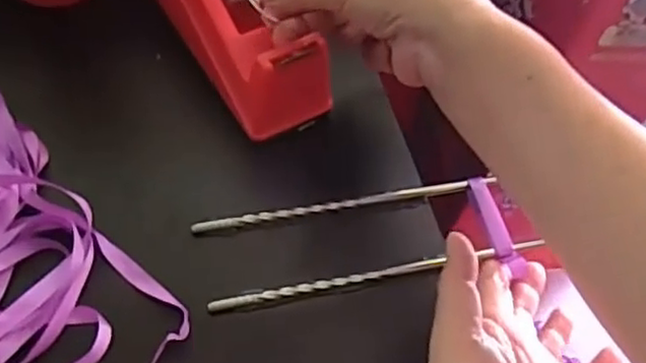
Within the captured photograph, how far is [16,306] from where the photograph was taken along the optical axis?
1.161 feet

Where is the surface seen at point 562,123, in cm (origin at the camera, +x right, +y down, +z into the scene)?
(10.2, -2.5, 31.1)

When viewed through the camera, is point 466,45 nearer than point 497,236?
Yes

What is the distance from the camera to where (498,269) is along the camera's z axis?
16.24 inches

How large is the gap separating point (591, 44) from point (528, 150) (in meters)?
0.238

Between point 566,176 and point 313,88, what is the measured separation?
0.540 feet

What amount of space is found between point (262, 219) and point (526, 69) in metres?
0.172

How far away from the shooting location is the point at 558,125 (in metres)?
0.312

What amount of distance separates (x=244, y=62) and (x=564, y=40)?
0.258 m

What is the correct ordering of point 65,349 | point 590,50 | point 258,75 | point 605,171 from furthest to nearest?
point 590,50 → point 258,75 → point 65,349 → point 605,171

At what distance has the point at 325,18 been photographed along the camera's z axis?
42.1cm

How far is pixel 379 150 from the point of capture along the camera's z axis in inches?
19.78

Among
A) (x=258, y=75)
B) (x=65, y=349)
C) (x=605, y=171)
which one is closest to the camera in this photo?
(x=605, y=171)

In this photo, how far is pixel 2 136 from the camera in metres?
0.413

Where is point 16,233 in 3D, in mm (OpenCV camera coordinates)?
(-173, 29, 380)

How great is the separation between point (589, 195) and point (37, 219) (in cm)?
28.9

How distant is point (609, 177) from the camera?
302mm

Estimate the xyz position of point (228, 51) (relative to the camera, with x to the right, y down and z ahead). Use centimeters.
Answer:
(-5.9, -8.0, 42.3)

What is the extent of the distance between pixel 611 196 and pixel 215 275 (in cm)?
29.2

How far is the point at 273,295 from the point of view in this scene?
0.388 m

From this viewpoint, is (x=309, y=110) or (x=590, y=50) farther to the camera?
(x=590, y=50)

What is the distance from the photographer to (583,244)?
0.314 meters

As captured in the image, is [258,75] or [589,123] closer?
[589,123]
